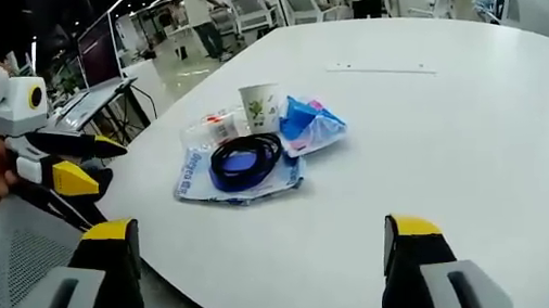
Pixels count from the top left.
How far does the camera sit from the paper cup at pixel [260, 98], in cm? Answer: About 36.7 cm.
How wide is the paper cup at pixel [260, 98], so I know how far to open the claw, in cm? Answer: Somewhere near 5.8 cm.
